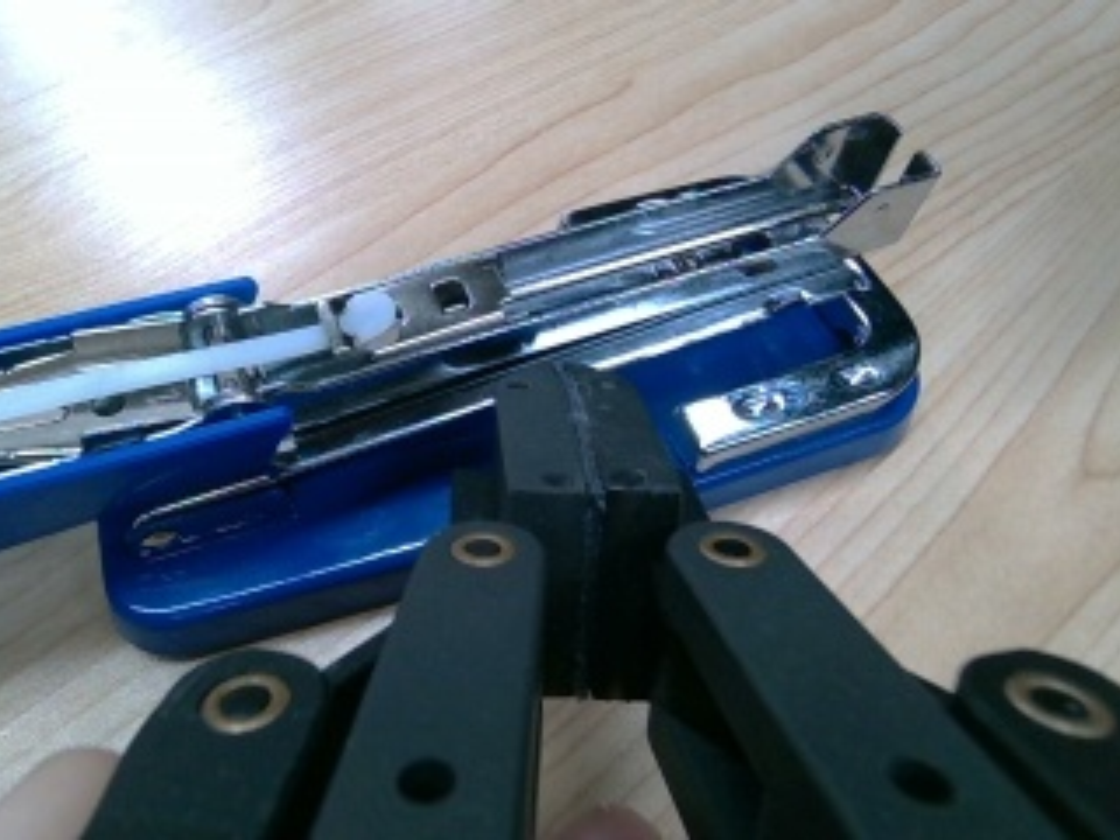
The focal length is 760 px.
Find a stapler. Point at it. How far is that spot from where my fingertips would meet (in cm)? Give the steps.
Where the fingertips would meet: pixel (552, 463), depth ≈ 11.2 cm
Stapler: pixel (253, 428), depth ≈ 9.1 cm
Forward = object depth - fingertip depth = 9.1 - 11.2 = -2.1 cm
Right of the fingertips ≈ -3.8 cm
Down from the fingertips ≈ -0.5 cm
Distance = √(forward² + right² + down²) = √((-2.1)² + (-3.8)² + (-0.5)²) = 4.4 cm
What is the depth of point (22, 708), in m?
0.10
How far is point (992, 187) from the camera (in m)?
0.17
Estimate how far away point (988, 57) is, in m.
0.20
